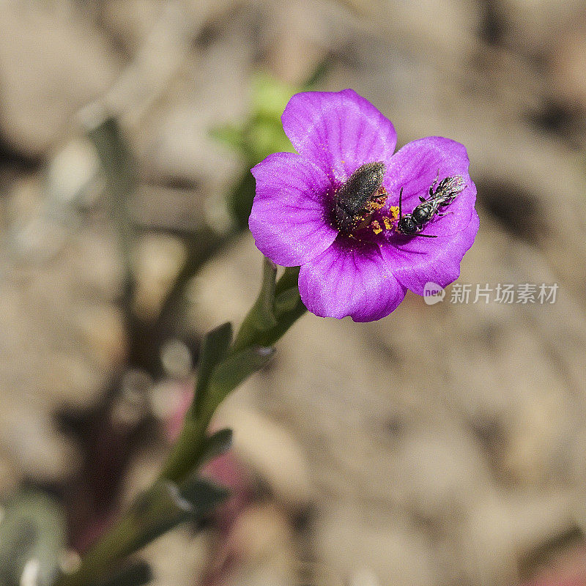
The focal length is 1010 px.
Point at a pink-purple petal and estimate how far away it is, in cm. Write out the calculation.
Pixel: (338, 132)
Edges: (283, 113), (394, 149)
Apparent size = √((394 − 283)² + (149 − 113)²) = 117 px
Physical size ≈ 1.0 cm
Depth = focal length × physical size / apparent size = 1010 × 1.0 / 117 = 8.6 cm
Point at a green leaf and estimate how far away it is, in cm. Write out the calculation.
Pixel: (172, 507)
Edges: (127, 551), (220, 486)
Apparent size = √((220 − 127)² + (551 − 486)²) = 113 px
Physical size ≈ 1.1 cm
Depth = focal length × physical size / apparent size = 1010 × 1.1 / 113 = 9.8 cm
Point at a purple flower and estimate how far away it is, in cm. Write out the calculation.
Pixel: (361, 208)
Edges: (282, 118), (449, 283)
Apparent size = √((449 − 282)² + (283 − 118)²) = 235 px
Physical size ≈ 2.0 cm
Depth = focal length × physical size / apparent size = 1010 × 2.0 / 235 = 8.6 cm
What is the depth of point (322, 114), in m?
0.086
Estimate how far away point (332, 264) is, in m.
0.082
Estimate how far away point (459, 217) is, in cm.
8.4
